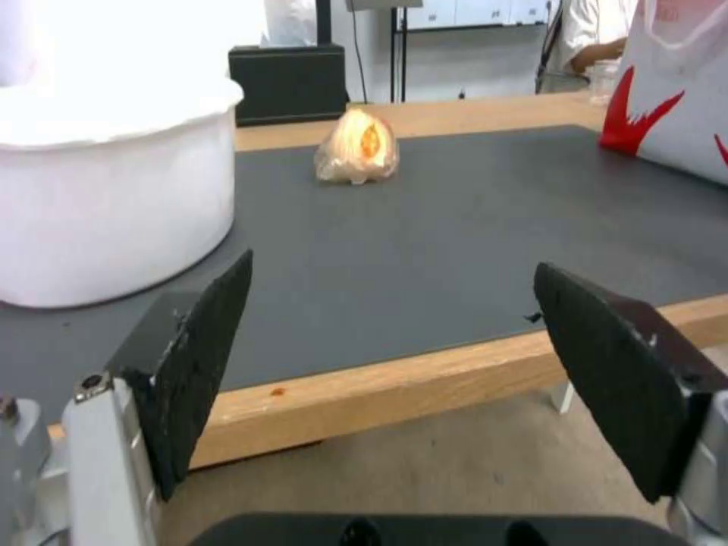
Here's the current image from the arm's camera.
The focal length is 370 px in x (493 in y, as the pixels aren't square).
**Question:** From the camera, how far is the spot at (219,505)? In centimetres, please.
**Answer:** 103.0

**Question:** From the camera, how far is the spot at (238,377)? In centimetres, please.
**Answer:** 22.6

**Question:** From the camera, how far is the spot at (149,346)? In centimetres, please.
**Answer:** 8.6

**Question:** From the camera, how far is the spot at (45,233)? In centimetres, please.
**Answer:** 24.6

**Question:** From the camera, how far is the spot at (449,216)? In centimetres, please.
**Answer:** 38.3

